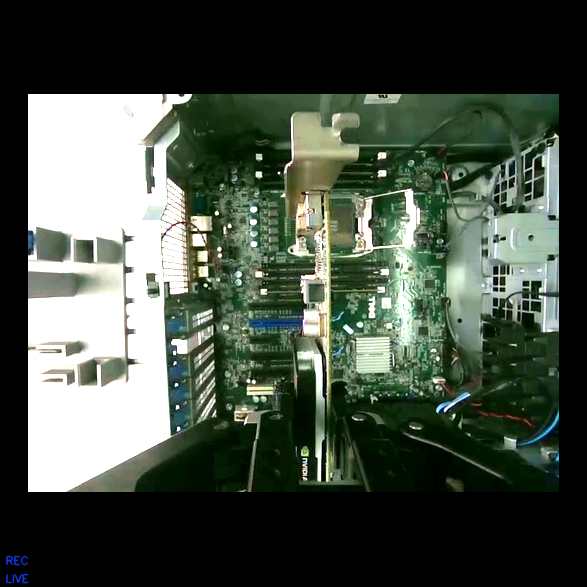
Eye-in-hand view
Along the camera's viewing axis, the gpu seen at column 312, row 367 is 0.135 meters out.
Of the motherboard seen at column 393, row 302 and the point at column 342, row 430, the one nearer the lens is the point at column 342, row 430.
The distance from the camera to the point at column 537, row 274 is 0.335 meters.
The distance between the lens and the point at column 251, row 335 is 0.403 meters.
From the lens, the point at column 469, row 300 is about 0.418 meters away.
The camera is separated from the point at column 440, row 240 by 0.397 meters.
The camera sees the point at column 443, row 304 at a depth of 0.398 meters.
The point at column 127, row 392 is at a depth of 0.425 meters.
